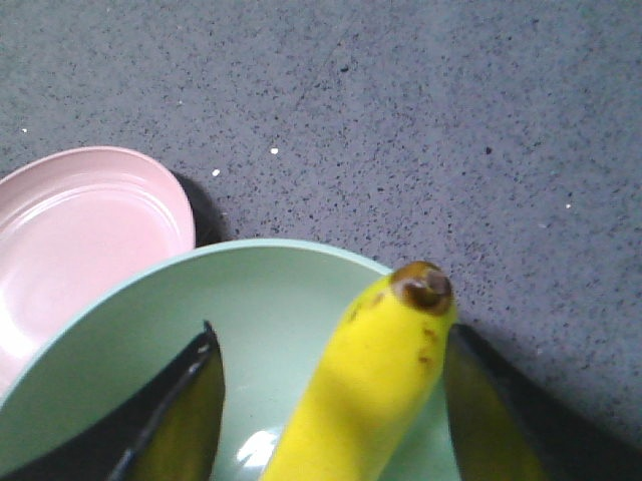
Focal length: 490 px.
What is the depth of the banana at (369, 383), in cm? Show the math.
True span ≈ 3.5 cm
Endpoints: (320, 359), (420, 409)
Span in pixels = √((420 - 320)² + (409 - 359)²) = 112 px
Depth = focal length × true span / span in pixels = 490 × 3.5 / 112 = 15.3 cm
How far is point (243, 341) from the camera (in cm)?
21.8
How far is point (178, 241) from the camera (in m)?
0.305
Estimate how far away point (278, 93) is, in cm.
37.8
